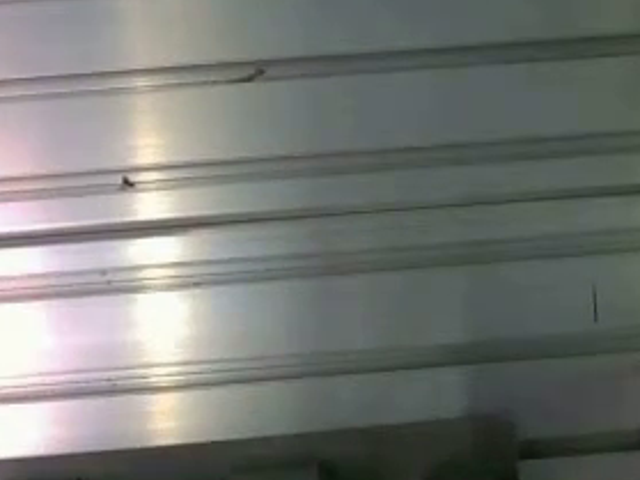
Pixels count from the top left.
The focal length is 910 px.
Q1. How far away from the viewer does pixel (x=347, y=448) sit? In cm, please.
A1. 35.7 cm

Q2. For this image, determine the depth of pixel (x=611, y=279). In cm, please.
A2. 36.8 cm

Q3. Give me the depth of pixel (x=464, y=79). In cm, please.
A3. 37.1 cm

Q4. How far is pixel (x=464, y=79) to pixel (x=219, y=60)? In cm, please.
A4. 10.0 cm

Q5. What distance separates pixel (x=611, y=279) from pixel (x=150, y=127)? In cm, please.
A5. 19.6 cm

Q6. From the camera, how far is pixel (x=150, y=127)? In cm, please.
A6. 36.7 cm

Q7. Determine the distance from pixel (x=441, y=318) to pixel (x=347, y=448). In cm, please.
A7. 6.4 cm

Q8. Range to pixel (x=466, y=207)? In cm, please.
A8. 36.8 cm

